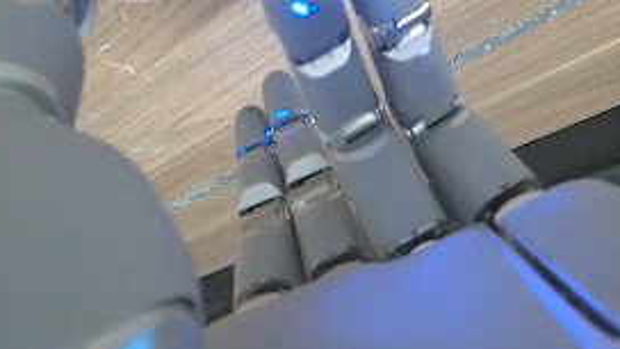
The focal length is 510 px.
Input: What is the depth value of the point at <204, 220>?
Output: 542 mm
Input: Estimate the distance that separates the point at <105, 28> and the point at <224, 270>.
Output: 566 mm
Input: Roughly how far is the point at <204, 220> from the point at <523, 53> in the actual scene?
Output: 344 mm
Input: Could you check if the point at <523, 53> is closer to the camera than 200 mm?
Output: no
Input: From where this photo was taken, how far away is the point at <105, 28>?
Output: 240 mm
